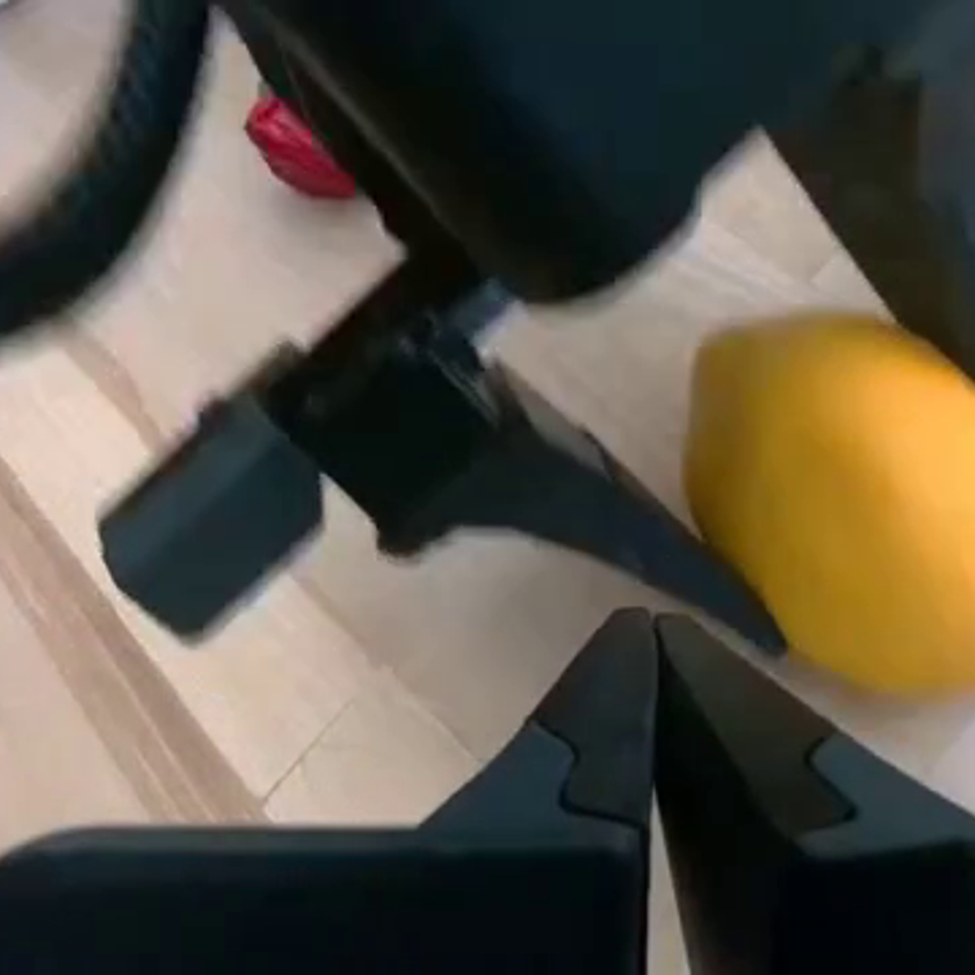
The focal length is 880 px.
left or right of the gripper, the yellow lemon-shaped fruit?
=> Right for the yellow lemon-shaped fruit.
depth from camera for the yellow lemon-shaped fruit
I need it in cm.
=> Around 13.8 cm.
